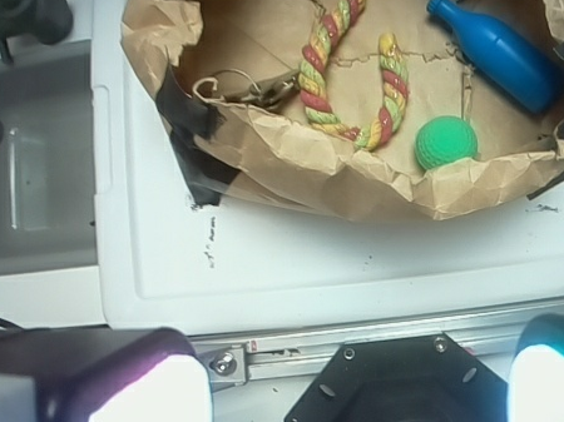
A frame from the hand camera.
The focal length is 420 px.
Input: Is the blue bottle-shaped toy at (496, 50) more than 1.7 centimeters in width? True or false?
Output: true
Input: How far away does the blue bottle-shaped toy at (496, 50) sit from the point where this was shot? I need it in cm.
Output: 27 centimeters
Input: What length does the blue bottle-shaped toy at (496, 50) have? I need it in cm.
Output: 11 centimeters
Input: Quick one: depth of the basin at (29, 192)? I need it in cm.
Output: 31 centimeters
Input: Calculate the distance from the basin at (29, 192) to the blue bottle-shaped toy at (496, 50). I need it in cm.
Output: 37 centimeters
